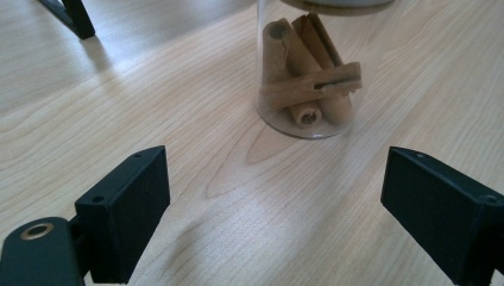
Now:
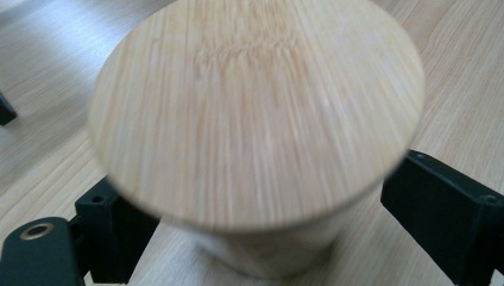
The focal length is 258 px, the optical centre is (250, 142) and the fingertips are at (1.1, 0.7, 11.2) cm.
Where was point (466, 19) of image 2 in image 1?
[456, 13]
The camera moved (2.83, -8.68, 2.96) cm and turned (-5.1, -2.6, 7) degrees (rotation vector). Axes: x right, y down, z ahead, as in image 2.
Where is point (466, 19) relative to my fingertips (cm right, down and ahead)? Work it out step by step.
Same point in image 1: (456, 13)
Lens distortion: small
With the camera's turn undone = (456, 13) rotated by (5.1, 2.6, -7) degrees = (468, -51)
Shift in y = -51 − 19 = -70 px
Pixels from centre = -51 − 142 = -193 px
Depth = (focal length × move down − pixels from centre × move ahead) / shift = (258 × (-8.68) − (-193) × 2.96) / (-70) = (-2239.44 − (-571.28)) / (-70) = -1668.16 / (-70) = 23.8 cm
Right of the camera ≈ 20.1 cm
Down from the camera ≈ -11.5 cm
Offset = (right, down, depth) − fingertips = (20.1, -11.5, 23.8) − (1.1, 0.7, 11.2) = (19.0, -12.2, 12.6) cm
Would closing now pinch that exact spot? no
